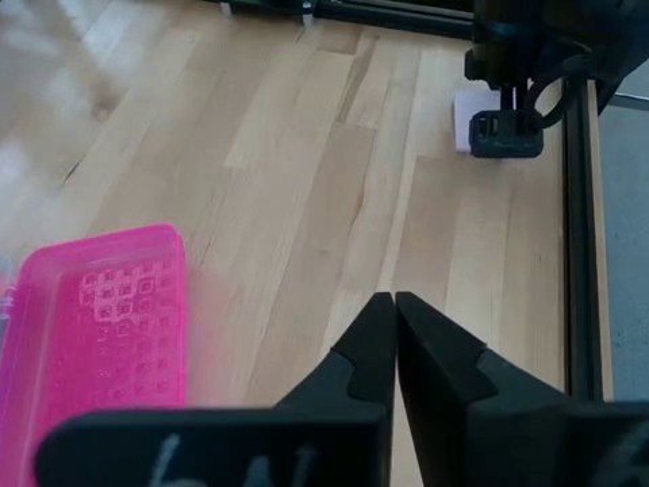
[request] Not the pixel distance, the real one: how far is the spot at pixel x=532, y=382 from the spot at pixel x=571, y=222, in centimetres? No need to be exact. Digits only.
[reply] 38
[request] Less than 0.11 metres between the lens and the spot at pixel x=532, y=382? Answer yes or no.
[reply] Yes.
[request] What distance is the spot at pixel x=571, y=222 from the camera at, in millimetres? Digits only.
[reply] 387
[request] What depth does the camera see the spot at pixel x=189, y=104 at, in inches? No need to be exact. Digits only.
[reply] 19
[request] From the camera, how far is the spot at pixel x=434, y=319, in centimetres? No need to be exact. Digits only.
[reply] 9
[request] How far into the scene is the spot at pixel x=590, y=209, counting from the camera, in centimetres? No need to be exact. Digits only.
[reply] 38
